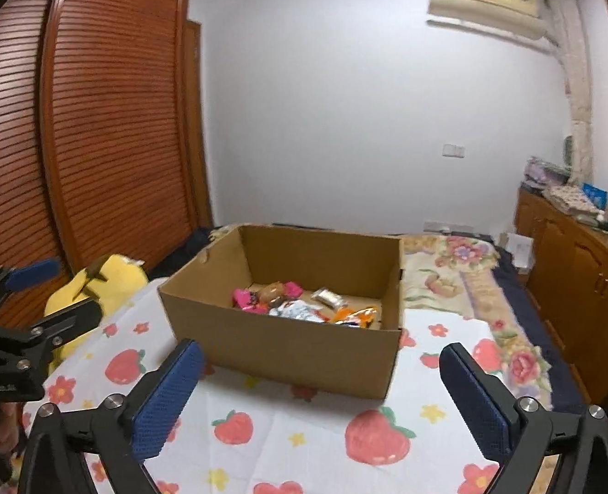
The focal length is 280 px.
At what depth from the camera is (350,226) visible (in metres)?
2.05

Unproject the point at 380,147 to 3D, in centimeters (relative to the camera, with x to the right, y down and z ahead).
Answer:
(50.0, -67.1, 175.6)

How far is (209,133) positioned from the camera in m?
2.00

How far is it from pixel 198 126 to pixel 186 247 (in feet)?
3.84

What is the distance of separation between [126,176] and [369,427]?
39.00 inches

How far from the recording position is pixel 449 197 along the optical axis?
176.1 centimetres

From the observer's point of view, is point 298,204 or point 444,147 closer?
point 444,147

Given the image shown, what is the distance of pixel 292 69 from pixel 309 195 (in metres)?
0.93

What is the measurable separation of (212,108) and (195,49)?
519 mm

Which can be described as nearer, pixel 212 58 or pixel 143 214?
pixel 143 214

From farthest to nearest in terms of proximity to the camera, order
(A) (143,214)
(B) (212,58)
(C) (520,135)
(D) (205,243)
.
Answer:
1. (B) (212,58)
2. (C) (520,135)
3. (D) (205,243)
4. (A) (143,214)

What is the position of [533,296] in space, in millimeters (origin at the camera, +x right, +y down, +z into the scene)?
(1414, 285, 1300)

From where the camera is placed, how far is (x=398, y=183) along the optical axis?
5.988 feet

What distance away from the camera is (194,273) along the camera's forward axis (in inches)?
14.64

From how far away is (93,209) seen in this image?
2.264 ft

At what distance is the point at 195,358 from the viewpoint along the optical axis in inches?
3.96

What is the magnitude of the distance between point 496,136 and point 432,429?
6.393 ft

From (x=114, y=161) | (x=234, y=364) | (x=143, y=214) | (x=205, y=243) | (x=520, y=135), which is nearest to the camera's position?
(x=234, y=364)

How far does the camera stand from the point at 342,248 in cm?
44.4

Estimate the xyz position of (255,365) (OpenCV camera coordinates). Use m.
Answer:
(-0.058, 0.137, 0.305)

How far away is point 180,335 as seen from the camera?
12.92 inches

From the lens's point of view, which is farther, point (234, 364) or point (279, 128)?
point (279, 128)

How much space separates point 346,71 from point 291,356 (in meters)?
1.84
